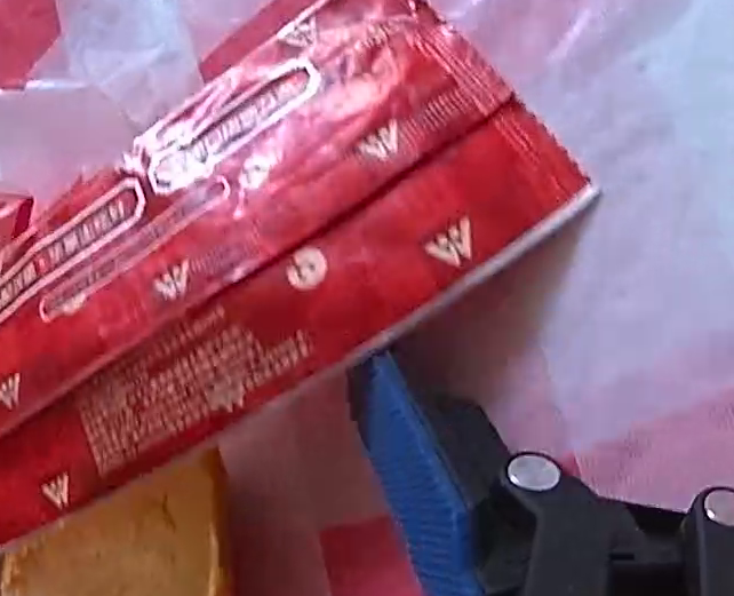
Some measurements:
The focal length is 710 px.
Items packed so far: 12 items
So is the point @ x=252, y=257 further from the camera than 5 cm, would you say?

yes

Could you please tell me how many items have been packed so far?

12 items

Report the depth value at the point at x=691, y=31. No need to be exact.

Approximately 11 cm.

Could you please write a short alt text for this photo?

A shiny red wrapper with pale printing lies near a black and blue gripper finger.

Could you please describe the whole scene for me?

A glossy red packet printed with pale W-like marks stretches across the view, partly covering a yellowish-orange object. A black gripper finger with a blue ribbed pad reaches in from the lower right. Behind them is a red, pink and white surface, with some clear, crinkled plastic near the top left.

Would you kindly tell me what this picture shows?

The picture shows a red printed packet above a yellowish-orange object, with a black gripper finger that has a blue ribbed pad beside it.

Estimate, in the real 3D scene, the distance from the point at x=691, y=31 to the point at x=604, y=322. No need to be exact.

Roughly 5 cm in a straight line.

